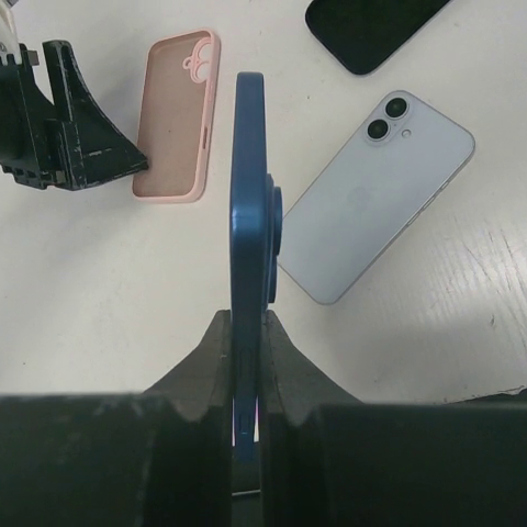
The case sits 378 mm from the camera.
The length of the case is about 156 mm.
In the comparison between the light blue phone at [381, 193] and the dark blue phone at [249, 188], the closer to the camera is the dark blue phone.
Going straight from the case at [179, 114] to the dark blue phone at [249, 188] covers 322 mm.
